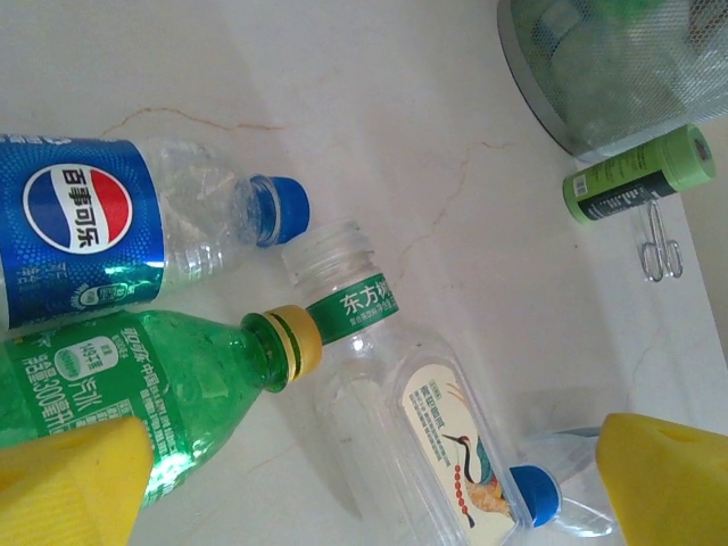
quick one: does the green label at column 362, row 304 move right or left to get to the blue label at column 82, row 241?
left
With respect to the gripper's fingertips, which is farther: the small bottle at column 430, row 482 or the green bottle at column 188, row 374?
small bottle
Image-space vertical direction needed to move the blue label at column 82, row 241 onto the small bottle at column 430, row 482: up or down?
down
